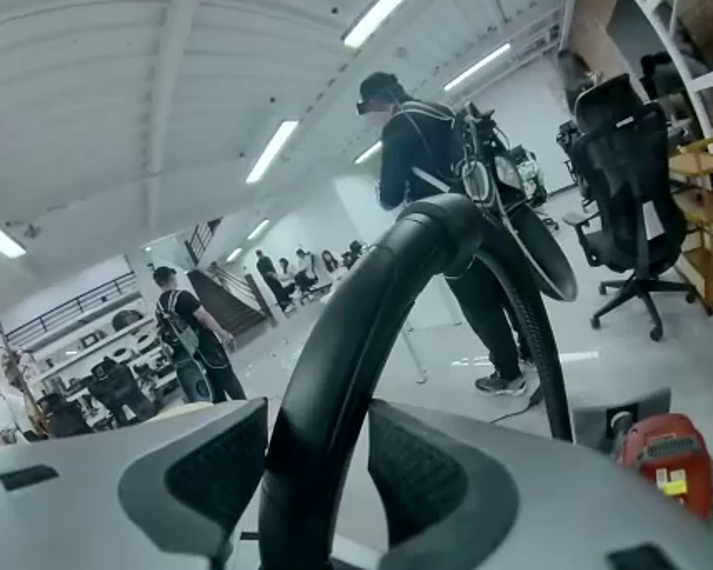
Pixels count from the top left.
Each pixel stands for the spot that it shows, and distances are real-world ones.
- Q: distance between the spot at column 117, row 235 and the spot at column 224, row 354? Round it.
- I'd say 9 feet.
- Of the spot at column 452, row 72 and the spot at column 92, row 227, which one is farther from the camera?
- I'd go with the spot at column 452, row 72.
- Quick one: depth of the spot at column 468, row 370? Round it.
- That's 5 feet.
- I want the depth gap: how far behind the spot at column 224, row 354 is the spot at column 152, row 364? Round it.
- 2 feet.
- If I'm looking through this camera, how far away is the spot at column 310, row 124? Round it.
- About 10 feet from the camera.
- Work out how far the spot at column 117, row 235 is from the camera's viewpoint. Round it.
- About 9 feet.
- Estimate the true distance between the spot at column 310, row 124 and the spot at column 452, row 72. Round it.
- 8 feet
